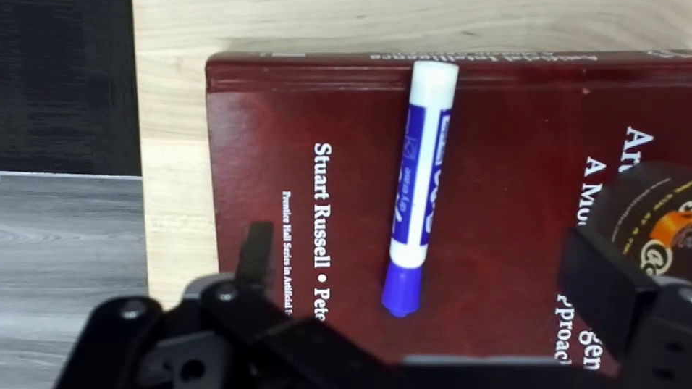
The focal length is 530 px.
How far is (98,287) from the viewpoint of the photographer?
48.68 inches

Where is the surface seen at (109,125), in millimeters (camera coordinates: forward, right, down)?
(1108, -505, -147)

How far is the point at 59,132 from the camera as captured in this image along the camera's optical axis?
1.104 meters

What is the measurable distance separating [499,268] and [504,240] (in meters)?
0.015

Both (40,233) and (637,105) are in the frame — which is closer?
(637,105)

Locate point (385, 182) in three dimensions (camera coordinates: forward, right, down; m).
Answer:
(0.252, 0.018, -0.006)

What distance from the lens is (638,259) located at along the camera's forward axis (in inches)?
8.48

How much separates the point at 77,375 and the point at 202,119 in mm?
200

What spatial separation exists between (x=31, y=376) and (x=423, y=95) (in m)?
1.449

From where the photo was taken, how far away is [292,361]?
0.087 m

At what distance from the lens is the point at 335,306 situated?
271 mm

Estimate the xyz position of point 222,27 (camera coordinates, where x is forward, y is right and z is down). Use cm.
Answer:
(26.0, -6.1, -8.3)

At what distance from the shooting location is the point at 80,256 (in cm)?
120.5

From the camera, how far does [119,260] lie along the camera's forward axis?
3.989 feet

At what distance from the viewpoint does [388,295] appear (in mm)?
259

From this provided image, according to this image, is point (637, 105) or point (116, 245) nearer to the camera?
point (637, 105)

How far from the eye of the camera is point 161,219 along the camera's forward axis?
288mm

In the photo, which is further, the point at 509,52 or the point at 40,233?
the point at 40,233

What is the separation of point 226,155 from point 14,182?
111.7cm

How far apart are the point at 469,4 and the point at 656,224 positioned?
0.435 feet

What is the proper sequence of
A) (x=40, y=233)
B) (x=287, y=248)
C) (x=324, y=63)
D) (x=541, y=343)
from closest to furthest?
(x=324, y=63)
(x=287, y=248)
(x=541, y=343)
(x=40, y=233)

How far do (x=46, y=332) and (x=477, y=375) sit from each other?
4.683 feet

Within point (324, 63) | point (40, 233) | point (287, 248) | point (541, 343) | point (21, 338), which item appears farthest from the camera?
point (21, 338)
